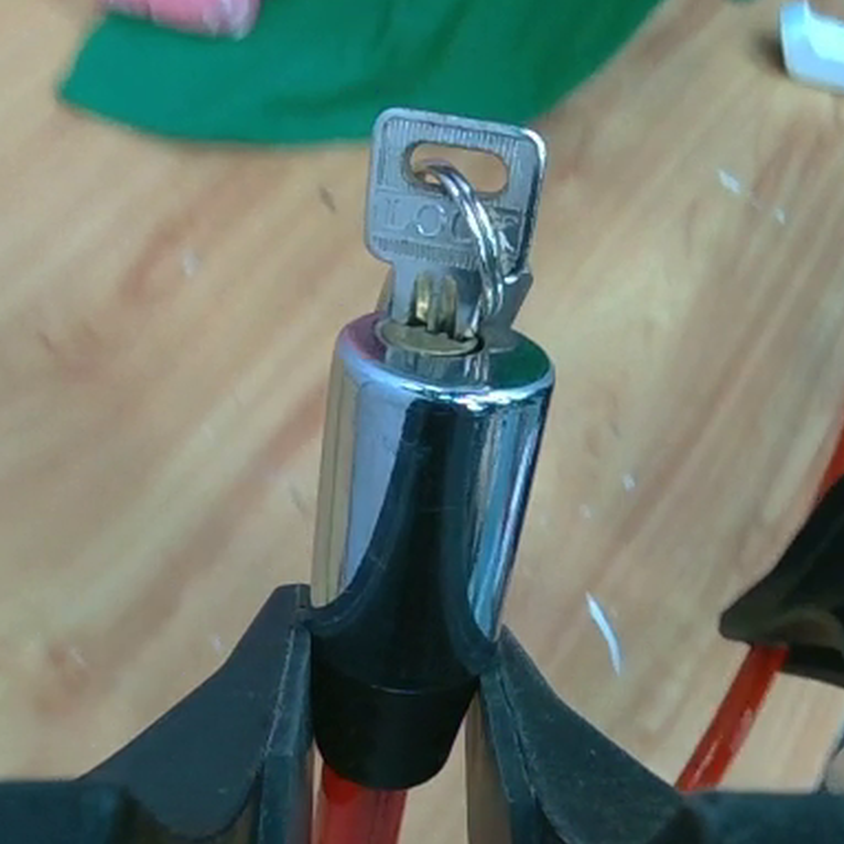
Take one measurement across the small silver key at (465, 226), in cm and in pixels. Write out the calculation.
Real span ≈ 1.7 cm
Endpoints: (367, 213), (530, 236)
Apparent span = √((530 − 367)² + (236 − 213)²) = 165 px
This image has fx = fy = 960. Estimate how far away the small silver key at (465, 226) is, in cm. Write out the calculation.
Distance from the camera = focal length × real span / apparent span = 960 × 1.7 / 165 = 9.9 cm
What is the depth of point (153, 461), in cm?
38.8
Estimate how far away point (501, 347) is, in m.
0.103
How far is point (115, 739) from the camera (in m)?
0.350
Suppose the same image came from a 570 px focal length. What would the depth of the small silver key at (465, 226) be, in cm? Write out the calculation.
Distance from the camera = focal length × real span / apparent span = 570 × 1.7 / 165 = 5.9 cm
